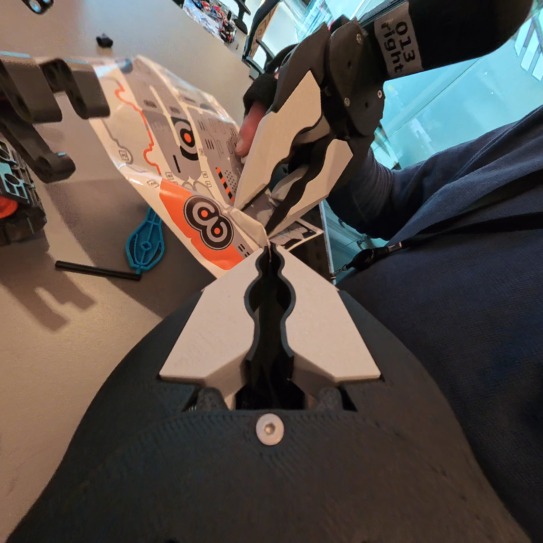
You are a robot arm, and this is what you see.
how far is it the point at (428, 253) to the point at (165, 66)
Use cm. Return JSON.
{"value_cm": 40.1}
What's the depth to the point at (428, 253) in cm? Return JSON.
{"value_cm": 24.4}
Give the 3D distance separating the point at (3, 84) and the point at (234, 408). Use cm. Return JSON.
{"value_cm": 19.5}
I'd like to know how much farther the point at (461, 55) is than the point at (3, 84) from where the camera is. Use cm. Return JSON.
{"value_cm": 6.8}
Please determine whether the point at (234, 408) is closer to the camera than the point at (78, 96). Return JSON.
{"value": false}
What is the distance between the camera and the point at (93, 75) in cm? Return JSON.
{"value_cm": 7.6}
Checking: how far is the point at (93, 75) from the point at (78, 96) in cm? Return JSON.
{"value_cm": 0.9}
